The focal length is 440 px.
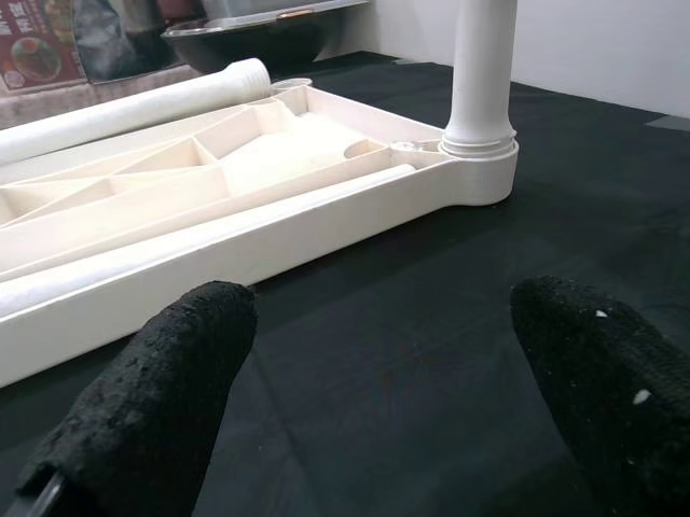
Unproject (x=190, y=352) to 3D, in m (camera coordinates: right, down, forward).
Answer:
(-0.025, 0.015, 0.070)

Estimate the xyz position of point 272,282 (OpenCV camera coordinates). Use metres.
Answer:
(-0.044, 0.013, 0.254)

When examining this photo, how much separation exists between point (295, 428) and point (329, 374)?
0.029 meters

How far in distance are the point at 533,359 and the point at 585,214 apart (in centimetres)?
22.5

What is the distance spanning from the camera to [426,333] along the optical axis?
0.213 meters

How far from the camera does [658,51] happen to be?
1.371 feet

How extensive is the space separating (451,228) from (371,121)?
15.9 cm

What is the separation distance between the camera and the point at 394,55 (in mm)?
800

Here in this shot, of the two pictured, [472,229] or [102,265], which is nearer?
[102,265]

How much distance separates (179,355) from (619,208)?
0.299m

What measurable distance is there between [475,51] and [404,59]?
0.560 meters

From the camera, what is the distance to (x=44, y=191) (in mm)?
349

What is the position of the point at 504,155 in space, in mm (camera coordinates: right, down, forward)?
(100, -67, 285)

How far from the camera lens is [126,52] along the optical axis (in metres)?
0.904

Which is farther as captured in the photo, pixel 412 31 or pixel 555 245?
pixel 412 31

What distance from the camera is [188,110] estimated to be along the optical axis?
431 millimetres

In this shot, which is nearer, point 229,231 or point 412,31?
point 229,231

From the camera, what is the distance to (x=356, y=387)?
0.192 m

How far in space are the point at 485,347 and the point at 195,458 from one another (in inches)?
6.17

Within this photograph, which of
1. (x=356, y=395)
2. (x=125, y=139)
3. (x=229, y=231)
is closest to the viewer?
(x=356, y=395)

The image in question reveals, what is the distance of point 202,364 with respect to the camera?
0.074 m

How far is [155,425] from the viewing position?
61 millimetres

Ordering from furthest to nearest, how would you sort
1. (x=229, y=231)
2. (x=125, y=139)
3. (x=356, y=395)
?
(x=125, y=139), (x=229, y=231), (x=356, y=395)
